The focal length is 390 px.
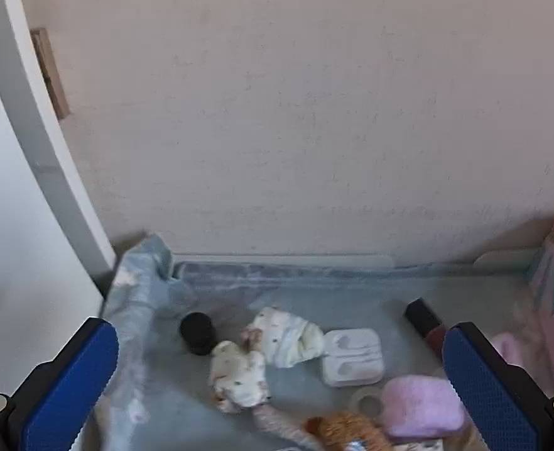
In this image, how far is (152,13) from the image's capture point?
0.26 metres

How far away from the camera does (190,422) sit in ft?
1.12

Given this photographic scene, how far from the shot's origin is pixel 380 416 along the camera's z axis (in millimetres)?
312

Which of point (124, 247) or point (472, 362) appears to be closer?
point (472, 362)

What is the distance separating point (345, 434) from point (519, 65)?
36.8 cm

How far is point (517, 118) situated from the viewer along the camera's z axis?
32.2 cm

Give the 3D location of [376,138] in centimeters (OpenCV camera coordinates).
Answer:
(9.4, -8.3, 35.0)

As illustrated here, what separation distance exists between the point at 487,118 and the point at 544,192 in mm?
146

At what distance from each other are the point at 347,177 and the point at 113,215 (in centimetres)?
25.6

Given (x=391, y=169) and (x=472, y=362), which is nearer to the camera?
(x=472, y=362)

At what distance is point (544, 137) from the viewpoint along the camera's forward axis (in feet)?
1.09

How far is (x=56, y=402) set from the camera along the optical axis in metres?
0.07

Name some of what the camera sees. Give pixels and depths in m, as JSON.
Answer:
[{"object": "brown plush", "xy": [350, 445], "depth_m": 0.286}, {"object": "lipstick", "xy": [425, 325], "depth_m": 0.370}, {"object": "black cap", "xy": [199, 331], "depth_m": 0.391}, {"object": "white earphone case", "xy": [351, 356], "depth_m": 0.368}]

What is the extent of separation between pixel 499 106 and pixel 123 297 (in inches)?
18.04

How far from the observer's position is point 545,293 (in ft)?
1.19

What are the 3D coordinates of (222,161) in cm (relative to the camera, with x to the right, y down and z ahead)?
(-5.2, -6.1, 36.3)

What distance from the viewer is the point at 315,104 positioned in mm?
326

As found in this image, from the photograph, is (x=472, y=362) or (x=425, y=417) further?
(x=425, y=417)
